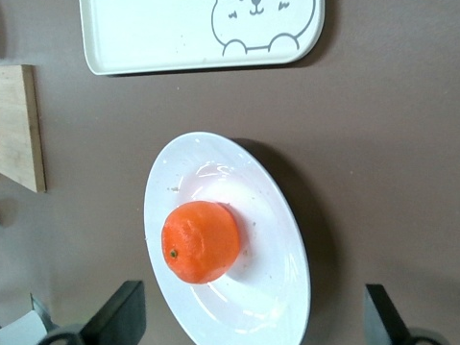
**What is the depth gap between the gripper fingertips and the plate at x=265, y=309, along the approach direction only?**
0.168 meters

**How far are the pincers' tips from the orange?**
0.166 meters

**In the end effector frame, what up/down move lines me up with the plate?**
0.103 meters down

